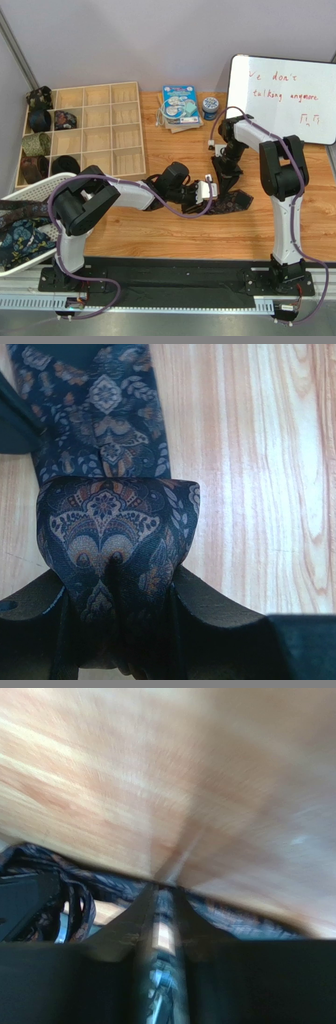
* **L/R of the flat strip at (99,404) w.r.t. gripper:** Left.
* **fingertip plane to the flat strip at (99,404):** 65 mm.
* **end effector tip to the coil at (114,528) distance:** 48 mm.
